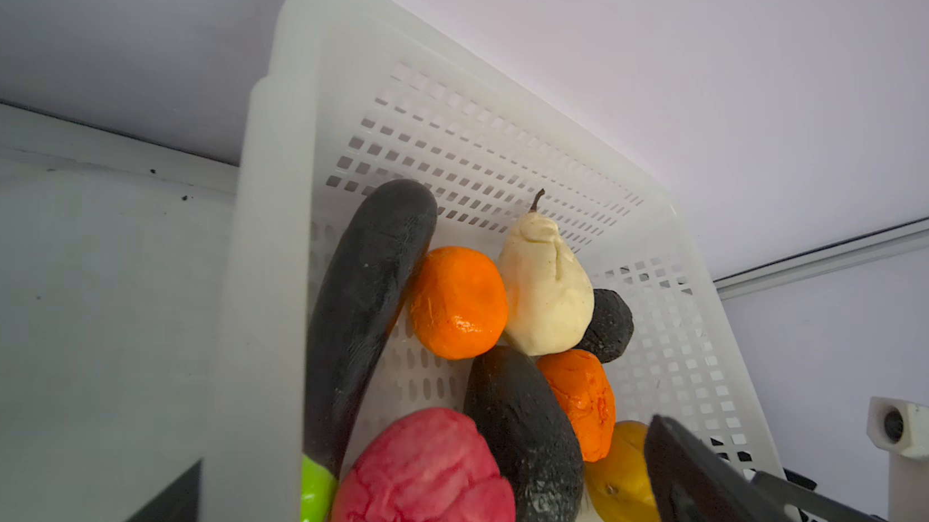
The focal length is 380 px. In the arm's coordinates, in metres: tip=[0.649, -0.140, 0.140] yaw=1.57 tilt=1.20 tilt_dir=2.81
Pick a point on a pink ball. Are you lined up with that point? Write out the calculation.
Pink ball: pixel (424, 503)
Going straight down, the gripper lands at: (335, 465)
Gap right in the image ≈ 0.024 m
Gap up in the image ≈ -0.011 m
Image right, in the arm's axes = (cos(yaw), sin(yaw)) = (cos(1.57), sin(1.57)) = (0.001, 1.000)
Image up, in the arm's axes = (-sin(yaw), cos(yaw)) = (-1.000, 0.001)
Move = gap right * image right + gap up * image up = 0.024 * (0.001, 1.000) + (-0.011) * (-1.000, 0.001) = (0.011, 0.024) m
Goal = tip + move = (0.649, -0.140) + (0.011, 0.024) = (0.660, -0.116) m
Length of the move = sqrt(0.011^2 + 0.024^2) = 0.026 m
Lined up (within 0.02 m)? 0.026 >= 0.02, so no
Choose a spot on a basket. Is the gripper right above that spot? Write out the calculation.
Basket: pixel (376, 103)
Going straight down, the gripper lands at: (335, 465)
Gap right in the image ≈ -0.026 m (as if seen from straight overhead; perspective puts the point's pixel right of the landing spot)
Gap up in the image ≈ 0.132 m
Image right, in the arm's axes = (cos(yaw), sin(yaw)) = (cos(1.57), sin(1.57)) = (0.001, 1.000)
Image up, in the arm's axes = (-sin(yaw), cos(yaw)) = (-1.000, 0.001)
Move = gap right * image right + gap up * image up = -0.026 * (0.001, 1.000) + 0.132 * (-1.000, 0.001) = (-0.132, -0.026) m
Goal = tip + move = (0.649, -0.140) + (-0.132, -0.026) = (0.517, -0.166) m
Length of the move = sqrt((-0.132)^2 + (-0.026)^2) = 0.135 m
Lined up (within 0.02 m)? 0.135 >= 0.02, so no
